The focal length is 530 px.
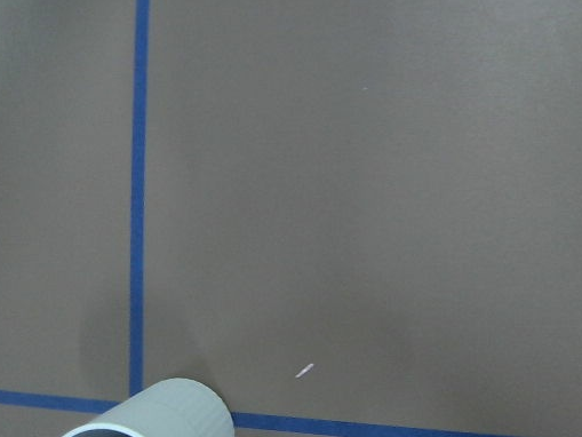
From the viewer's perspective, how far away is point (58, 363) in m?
0.382

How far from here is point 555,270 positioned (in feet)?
1.041

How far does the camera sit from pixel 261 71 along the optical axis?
354 millimetres

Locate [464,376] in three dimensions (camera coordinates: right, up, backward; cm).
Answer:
(10.8, -9.8, -32.7)

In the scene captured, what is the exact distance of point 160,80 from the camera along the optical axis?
36.9 cm

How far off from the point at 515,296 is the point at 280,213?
6.11 inches

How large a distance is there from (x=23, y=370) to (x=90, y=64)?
0.227 metres

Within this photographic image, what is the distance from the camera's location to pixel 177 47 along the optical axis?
367 mm

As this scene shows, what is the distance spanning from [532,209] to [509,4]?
0.419 ft

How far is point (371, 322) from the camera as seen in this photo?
33.9 centimetres

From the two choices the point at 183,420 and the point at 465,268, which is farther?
the point at 465,268

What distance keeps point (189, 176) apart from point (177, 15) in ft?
0.369

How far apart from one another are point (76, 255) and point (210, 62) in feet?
0.548

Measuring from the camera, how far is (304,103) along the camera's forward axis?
34.8 centimetres

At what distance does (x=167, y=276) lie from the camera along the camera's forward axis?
0.367 meters

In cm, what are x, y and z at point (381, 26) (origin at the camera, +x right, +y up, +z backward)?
(5.8, 12.3, -33.9)

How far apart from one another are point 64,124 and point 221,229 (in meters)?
0.141

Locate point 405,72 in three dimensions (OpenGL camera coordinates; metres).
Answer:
(0.073, 0.093, -0.336)

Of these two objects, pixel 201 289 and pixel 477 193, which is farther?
pixel 201 289

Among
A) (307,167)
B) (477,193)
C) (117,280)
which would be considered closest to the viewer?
(477,193)

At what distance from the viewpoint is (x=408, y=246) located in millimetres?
334

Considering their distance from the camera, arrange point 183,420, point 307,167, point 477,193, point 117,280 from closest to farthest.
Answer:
point 183,420, point 477,193, point 307,167, point 117,280

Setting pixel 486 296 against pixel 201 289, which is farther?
pixel 201 289
